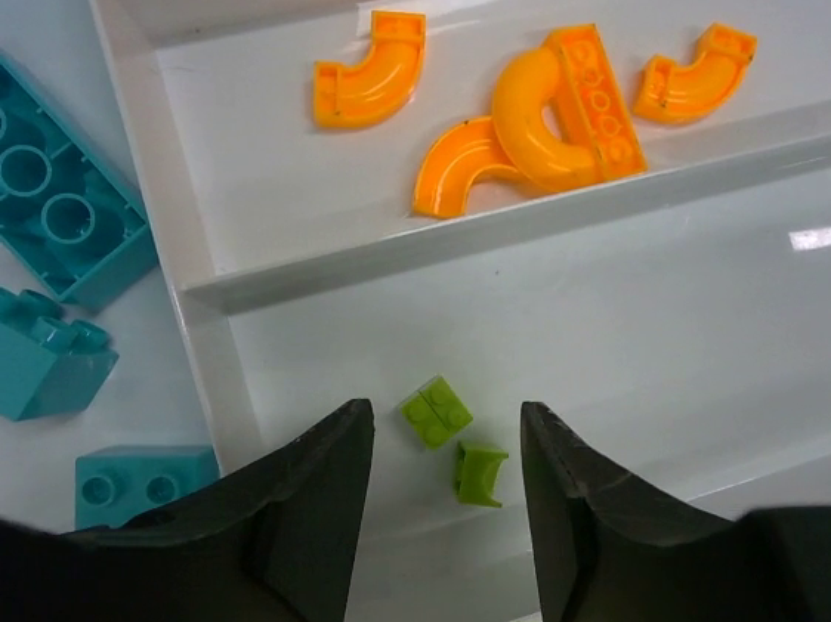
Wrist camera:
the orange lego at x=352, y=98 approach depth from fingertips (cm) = 8.2
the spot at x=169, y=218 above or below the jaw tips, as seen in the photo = above
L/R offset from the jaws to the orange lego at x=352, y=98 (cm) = 3.0 to the left
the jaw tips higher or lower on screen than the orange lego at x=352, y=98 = lower
